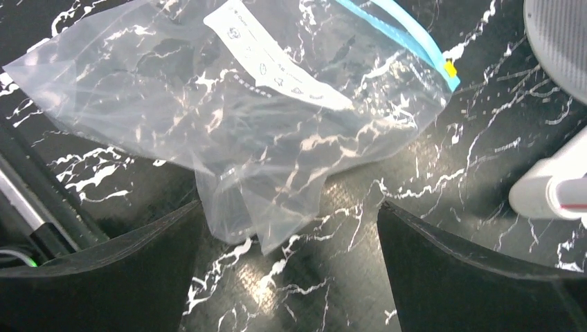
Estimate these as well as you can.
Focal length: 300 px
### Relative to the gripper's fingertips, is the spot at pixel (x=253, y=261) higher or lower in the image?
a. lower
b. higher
a. lower

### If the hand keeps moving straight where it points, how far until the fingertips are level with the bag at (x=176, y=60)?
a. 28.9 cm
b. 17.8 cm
b. 17.8 cm

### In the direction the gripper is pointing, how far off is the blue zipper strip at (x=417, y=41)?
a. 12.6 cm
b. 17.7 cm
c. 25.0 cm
b. 17.7 cm

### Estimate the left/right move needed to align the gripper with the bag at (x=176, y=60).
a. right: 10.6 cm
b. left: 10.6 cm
b. left: 10.6 cm

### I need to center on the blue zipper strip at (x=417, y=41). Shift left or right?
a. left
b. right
b. right

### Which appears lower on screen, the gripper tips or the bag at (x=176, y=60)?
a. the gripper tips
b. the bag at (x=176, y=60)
a. the gripper tips

